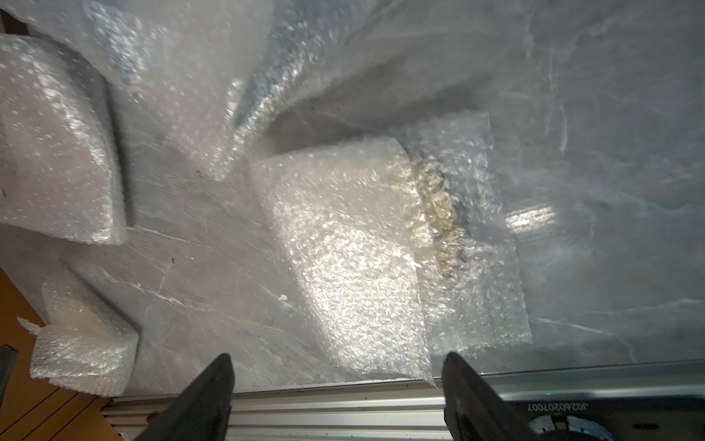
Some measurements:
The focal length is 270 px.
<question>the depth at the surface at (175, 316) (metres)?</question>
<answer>0.382 metres</answer>
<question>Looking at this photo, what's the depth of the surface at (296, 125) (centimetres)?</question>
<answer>22.6 centimetres</answer>
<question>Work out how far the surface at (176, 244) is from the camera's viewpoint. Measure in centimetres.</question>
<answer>32.4 centimetres</answer>
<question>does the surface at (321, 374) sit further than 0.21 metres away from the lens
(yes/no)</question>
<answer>yes</answer>
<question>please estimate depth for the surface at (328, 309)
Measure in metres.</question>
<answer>0.244 metres</answer>
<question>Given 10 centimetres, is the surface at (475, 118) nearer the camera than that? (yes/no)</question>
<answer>no</answer>
